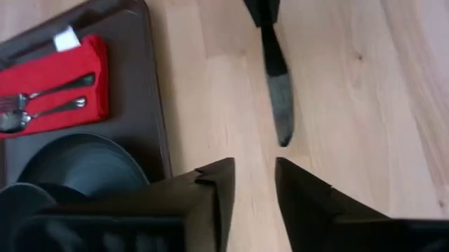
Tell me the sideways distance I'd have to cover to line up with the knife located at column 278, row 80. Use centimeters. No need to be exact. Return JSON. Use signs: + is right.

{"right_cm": 4}

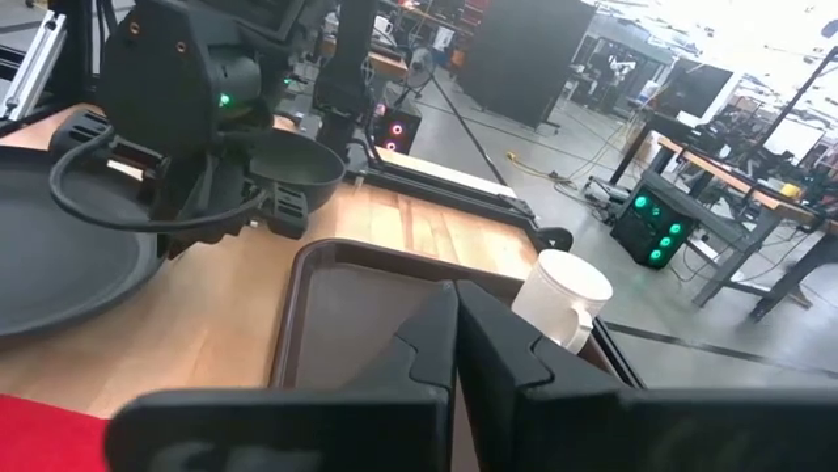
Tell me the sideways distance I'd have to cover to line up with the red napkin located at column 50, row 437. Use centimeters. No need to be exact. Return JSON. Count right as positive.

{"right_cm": -22}

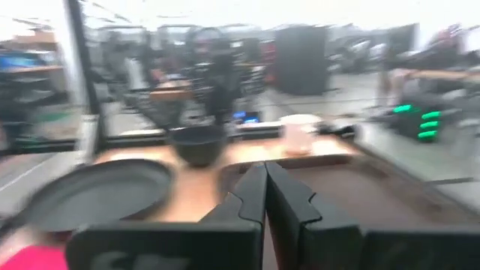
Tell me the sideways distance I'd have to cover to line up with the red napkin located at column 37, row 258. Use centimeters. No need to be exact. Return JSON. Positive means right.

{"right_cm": -28}

